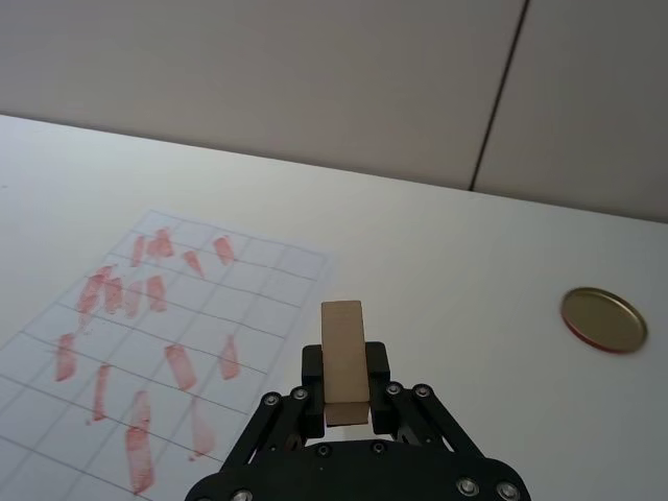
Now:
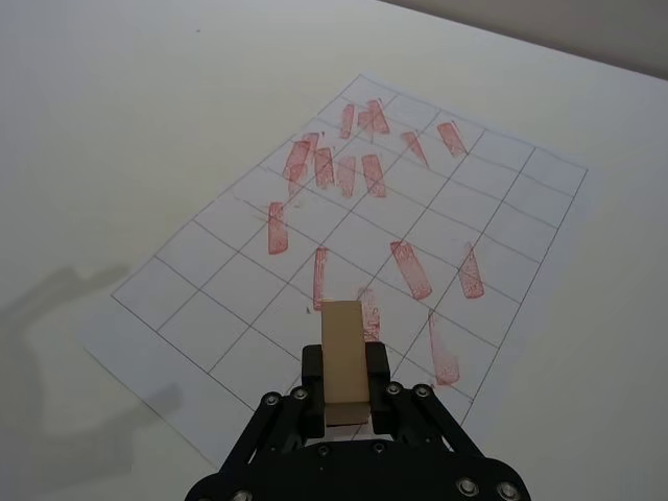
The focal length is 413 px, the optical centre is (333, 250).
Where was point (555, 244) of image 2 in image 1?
[298, 320]
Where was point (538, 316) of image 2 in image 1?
[281, 382]
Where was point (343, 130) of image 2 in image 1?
[134, 260]
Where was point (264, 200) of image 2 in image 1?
[56, 335]
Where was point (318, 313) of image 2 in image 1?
[97, 423]
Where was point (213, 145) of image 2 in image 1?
[12, 293]
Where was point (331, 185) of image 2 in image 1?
[118, 309]
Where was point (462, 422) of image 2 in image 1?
hidden
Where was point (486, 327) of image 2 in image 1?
[239, 400]
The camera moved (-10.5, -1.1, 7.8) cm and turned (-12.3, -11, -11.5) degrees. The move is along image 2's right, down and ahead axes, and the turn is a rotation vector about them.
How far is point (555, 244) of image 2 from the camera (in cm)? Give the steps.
In image 1: (298, 320)
Lens distortion: small
Without the rotation = (298, 320) rotated by (12.3, 11, 11.5) degrees = (373, 231)
Shift in x = 373 − 555 = -182 px
Pixels from centre = 373 − 333 = 40 px
Depth = (focal length × move right − pixels from centre × move ahead) ÷ shift = (413 × (-10.5) − 40 × 7.8) ÷ (-182) = (-4336.5 − 312) ÷ (-182) = -4648.5 ÷ (-182) = 25.5 cm
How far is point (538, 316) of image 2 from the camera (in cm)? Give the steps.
In image 1: (281, 382)
Lens distortion: small
Without the rotation = (281, 382) rotated by (12.3, 11, 11.5) degrees = (346, 284)
Shift in x = 346 − 538 = -192 px
Pixels from centre = 346 − 333 = 13 px
Depth = (focal length × move right − pixels from centre × move ahead) ÷ shift = (413 × (-10.5) − 13 × 7.8) ÷ (-192) = (-4336.5 − 101.4) ÷ (-192) = -4437.9 ÷ (-192) = 23.1 cm
